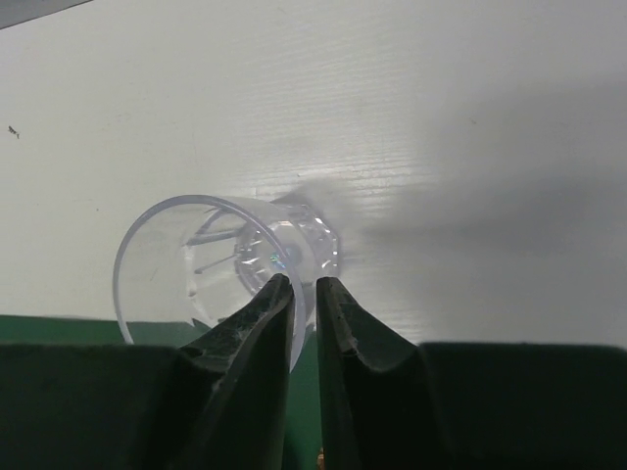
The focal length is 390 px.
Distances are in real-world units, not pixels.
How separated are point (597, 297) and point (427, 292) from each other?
8.0 centimetres

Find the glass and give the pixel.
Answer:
(186, 255)

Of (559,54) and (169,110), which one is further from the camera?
(169,110)

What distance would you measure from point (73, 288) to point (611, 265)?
0.34 metres

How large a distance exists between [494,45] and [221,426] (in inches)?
7.93

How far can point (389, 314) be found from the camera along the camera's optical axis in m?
0.22

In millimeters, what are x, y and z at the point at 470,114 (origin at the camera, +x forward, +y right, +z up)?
(190, 79, 59)

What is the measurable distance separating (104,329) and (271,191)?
0.17m

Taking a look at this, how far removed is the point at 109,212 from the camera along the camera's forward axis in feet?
0.88

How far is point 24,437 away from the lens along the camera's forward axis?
29mm

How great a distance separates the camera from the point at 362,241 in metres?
0.22

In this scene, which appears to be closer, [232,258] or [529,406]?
[529,406]

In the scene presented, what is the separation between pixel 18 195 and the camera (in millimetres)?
293

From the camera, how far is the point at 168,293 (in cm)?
26.7

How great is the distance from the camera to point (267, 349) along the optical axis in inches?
3.16

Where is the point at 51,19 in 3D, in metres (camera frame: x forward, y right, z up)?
(0.259, -0.177, 0.145)

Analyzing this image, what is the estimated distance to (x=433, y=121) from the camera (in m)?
0.20
